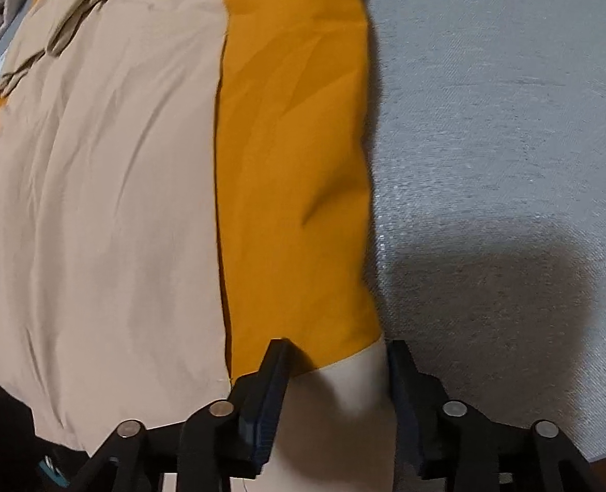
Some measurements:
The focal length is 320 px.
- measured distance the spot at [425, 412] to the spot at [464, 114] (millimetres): 129
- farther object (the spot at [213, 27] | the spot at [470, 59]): spot at [213, 27]
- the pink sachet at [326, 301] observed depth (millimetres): can't see any pink sachet
